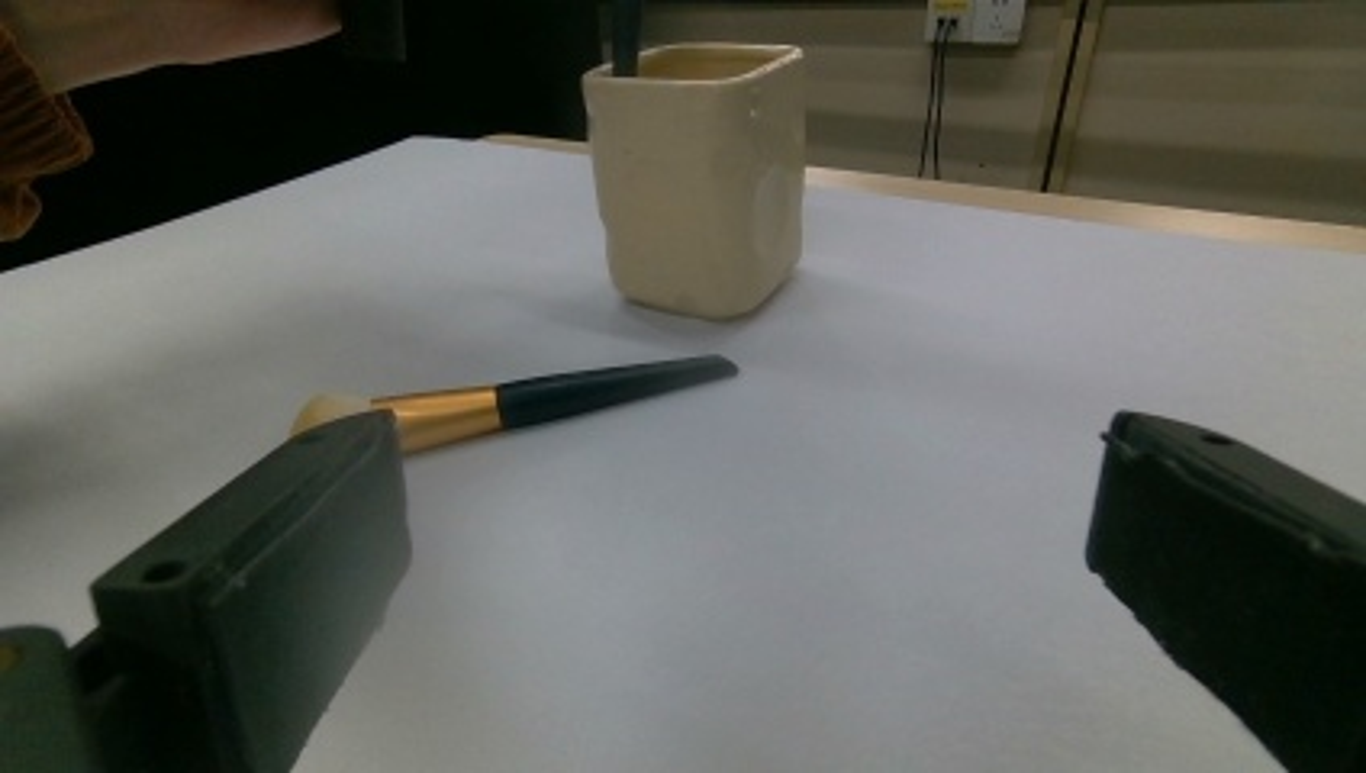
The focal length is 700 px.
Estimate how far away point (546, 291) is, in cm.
37.7
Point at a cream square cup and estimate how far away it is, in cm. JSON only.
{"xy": [700, 120], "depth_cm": 27.5}
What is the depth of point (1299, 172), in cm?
118.1
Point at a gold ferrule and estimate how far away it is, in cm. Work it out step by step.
Pixel: (442, 417)
Endpoints: (434, 395), (440, 446)
Span in the image = √((440 - 434)² + (446 - 395)²) = 51 px
Real span ≈ 2.0 cm
Distance from the camera = focal length × real span / span in the image = 700 × 2.0 / 51 = 27.5 cm
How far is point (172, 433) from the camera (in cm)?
29.4
